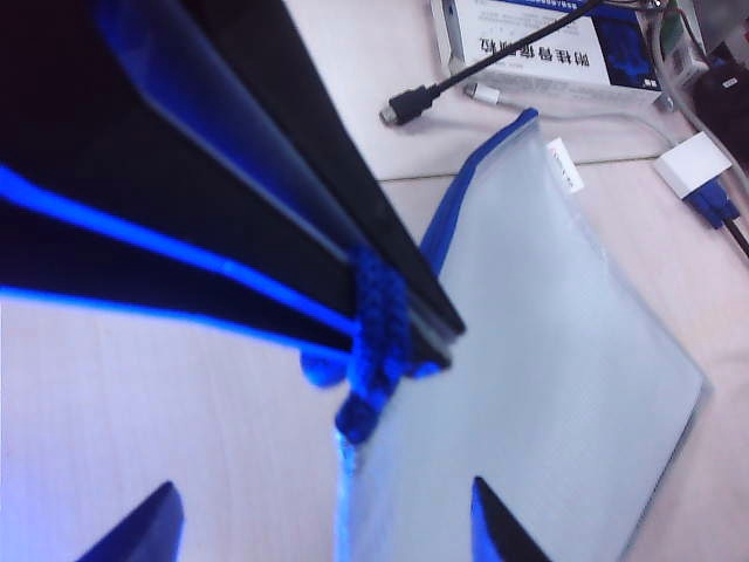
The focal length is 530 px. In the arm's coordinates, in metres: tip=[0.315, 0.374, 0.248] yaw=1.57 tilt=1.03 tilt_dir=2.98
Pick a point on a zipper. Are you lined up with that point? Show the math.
Zipper: at (453, 201)
Where the gripper would land if lowered straight down: (259, 521)
Offset right in the picture ~ 0.109 m
Offset up in the picture ~ 0.208 m
Picture right, in the arm's axes = (cos(yaw), sin(yaw)) = (cos(1.57), sin(1.57)) = (0.001, 1.000)
Picture up, in the arm's axes = (-sin(yaw), cos(yaw)) = (-1.000, 0.001)
Move = offset right * picture right + offset up * picture up = 0.109 * (0.001, 1.000) + 0.208 * (-1.000, 0.001) = (-0.208, 0.109) m
Goal = tip + move = (0.315, 0.374) + (-0.208, 0.109) = (0.107, 0.483) m
Length of the move = sqrt((-0.208)**2 + 0.109**2) = 0.235 m
Lined up (within 0.02 m)? 0.235 >= 0.02, so no
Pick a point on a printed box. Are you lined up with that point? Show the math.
Printed box: at (528, 52)
Where the gripper would land if lowered straight down: (259, 521)
Offset right in the picture ~ 0.169 m
Offset up in the picture ~ 0.347 m
Picture right, in the arm's axes = (cos(yaw), sin(yaw)) = (cos(1.57), sin(1.57)) = (0.001, 1.000)
Picture up, in the arm's axes = (-sin(yaw), cos(yaw)) = (-1.000, 0.001)
Move = offset right * picture right + offset up * picture up = 0.169 * (0.001, 1.000) + 0.347 * (-1.000, 0.001) = (-0.347, 0.169) m
Goal = tip + move = (0.315, 0.374) + (-0.347, 0.169) = (-0.032, 0.543) m
Length of the move = sqrt((-0.347)**2 + 0.169**2) = 0.386 m
Lined up (within 0.02 m)? 0.386 >= 0.02, so no
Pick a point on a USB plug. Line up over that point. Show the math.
USB plug: at (404, 108)
Where the gripper would land if lowered straight down: (259, 521)
Offset right in the picture ~ 0.070 m
Offset up in the picture ~ 0.276 m
Picture right, in the arm's axes = (cos(yaw), sin(yaw)) = (cos(1.57), sin(1.57)) = (0.001, 1.000)
Picture up, in the arm's axes = (-sin(yaw), cos(yaw)) = (-1.000, 0.001)
Move = offset right * picture right + offset up * picture up = 0.070 * (0.001, 1.000) + 0.276 * (-1.000, 0.001) = (-0.276, 0.070) m
Goal = tip + move = (0.315, 0.374) + (-0.276, 0.070) = (0.039, 0.444) m
Length of the move = sqrt((-0.276)**2 + 0.070**2) = 0.285 m
Lined up already (within 0.02 m)? 0.285 >= 0.02, so no
